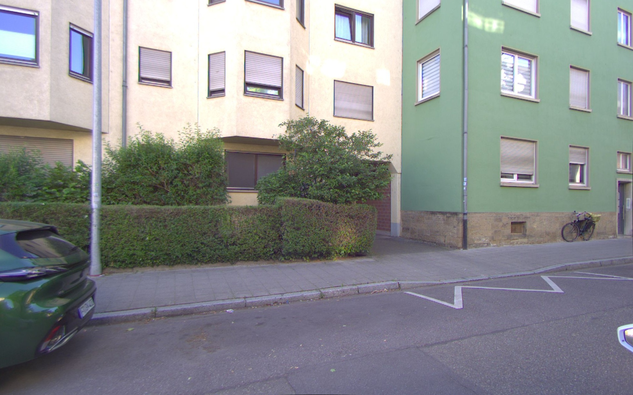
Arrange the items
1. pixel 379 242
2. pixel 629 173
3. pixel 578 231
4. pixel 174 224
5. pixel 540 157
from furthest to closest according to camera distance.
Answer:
pixel 629 173
pixel 578 231
pixel 540 157
pixel 379 242
pixel 174 224

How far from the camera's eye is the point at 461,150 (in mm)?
10360

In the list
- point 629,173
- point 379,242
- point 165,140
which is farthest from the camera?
point 629,173

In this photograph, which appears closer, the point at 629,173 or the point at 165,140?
the point at 165,140

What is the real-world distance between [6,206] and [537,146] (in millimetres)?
15017

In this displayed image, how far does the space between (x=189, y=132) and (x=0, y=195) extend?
4.55 m

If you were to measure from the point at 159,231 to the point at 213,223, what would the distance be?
3.69ft

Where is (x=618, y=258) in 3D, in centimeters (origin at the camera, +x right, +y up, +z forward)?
(871, -165, 944)

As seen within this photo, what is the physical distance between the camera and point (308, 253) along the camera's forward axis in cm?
821

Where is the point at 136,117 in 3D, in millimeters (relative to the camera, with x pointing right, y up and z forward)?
(-5234, 2297, 9332)

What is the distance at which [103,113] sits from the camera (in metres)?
8.99

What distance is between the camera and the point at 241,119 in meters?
9.55

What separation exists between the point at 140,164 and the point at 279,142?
360 cm

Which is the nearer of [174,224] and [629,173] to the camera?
[174,224]

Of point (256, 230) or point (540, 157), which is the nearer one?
point (256, 230)

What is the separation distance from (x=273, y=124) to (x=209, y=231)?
13.2 feet

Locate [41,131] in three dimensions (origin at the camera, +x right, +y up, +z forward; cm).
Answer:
(-726, 172, 848)

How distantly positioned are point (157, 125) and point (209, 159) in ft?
8.76

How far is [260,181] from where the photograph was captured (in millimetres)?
8750

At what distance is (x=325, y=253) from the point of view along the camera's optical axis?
8365 mm

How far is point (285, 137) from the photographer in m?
10.0

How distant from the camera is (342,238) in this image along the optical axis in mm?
8151

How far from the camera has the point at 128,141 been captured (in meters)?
9.17
